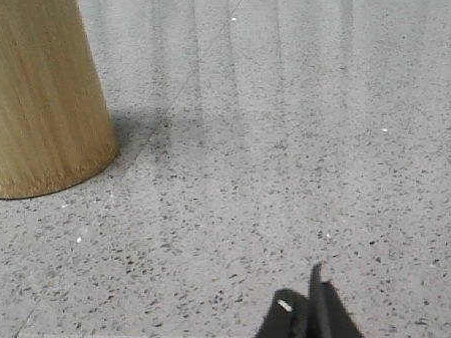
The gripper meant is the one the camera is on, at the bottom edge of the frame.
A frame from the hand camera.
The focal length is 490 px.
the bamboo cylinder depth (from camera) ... 0.250 m
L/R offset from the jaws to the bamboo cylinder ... Left by 0.130 m
